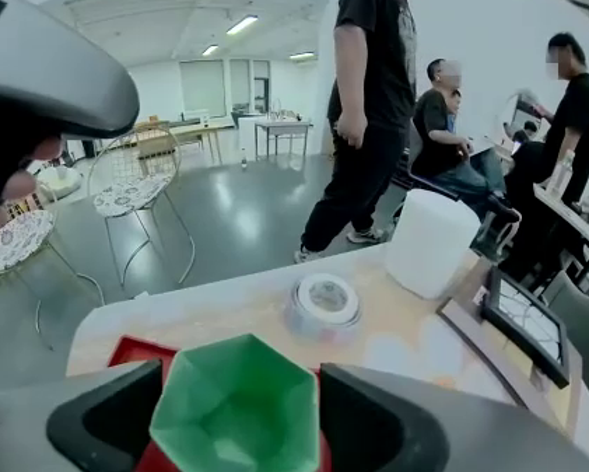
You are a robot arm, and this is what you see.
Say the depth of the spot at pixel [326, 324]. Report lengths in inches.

7.1 inches

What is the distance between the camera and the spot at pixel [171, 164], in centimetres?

186.9 centimetres

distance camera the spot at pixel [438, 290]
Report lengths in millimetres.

245 millimetres

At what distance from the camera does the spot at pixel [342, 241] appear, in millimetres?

1430 millimetres

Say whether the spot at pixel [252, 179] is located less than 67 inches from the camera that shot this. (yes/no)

no

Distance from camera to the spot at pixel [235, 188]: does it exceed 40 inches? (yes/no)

yes

